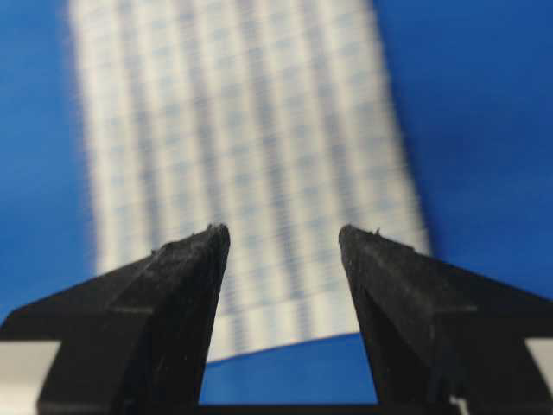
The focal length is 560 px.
depth check: the point at [340, 162] beyond the point at [509, 385]?
a. No
b. Yes
b
How far back from the lens is the point at [475, 61]?
a. 0.10 meters
b. 0.15 meters
c. 0.06 meters
d. 0.23 meters
d
please estimate depth for the point at [472, 264]
a. 0.07 meters
b. 0.12 meters
c. 0.22 meters
c
Which object, the point at [60, 327] or the point at [282, 35], has more distance to the camera?
a. the point at [60, 327]
b. the point at [282, 35]
b
